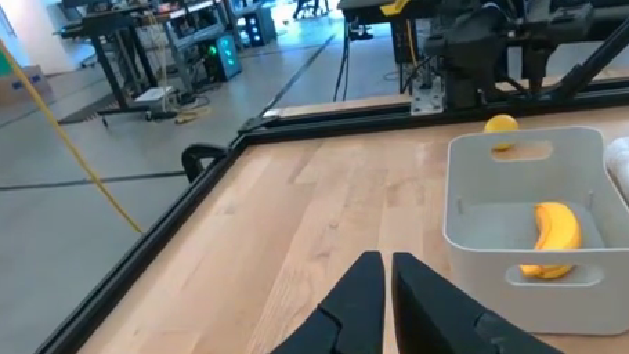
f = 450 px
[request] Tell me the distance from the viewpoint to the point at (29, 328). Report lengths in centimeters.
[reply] ~189.1 cm
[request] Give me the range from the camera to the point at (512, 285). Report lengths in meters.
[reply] ~0.286 m
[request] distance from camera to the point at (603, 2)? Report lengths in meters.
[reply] ~0.850 m
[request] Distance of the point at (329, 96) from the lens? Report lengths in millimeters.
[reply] ~3674 mm
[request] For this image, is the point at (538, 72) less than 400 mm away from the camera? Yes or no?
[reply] no
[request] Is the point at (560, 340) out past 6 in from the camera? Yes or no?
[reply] yes
